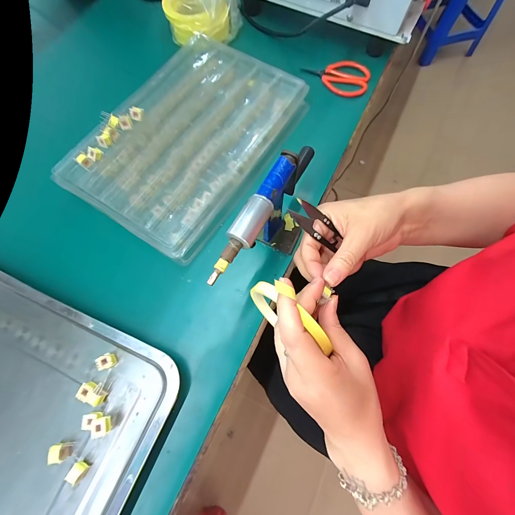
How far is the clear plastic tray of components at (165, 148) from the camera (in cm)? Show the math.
Endpoints: (245, 53), (115, 222)
Physical span ≈ 31.2 cm
Span in pixels = √((245 − 115)² + (222 − 53)²) = 213 px
Focal length ≈ 260 px
Distance = focal length × physical span ÷ span in pixels = 260 × 31.2 ÷ 213 = 38.1 cm
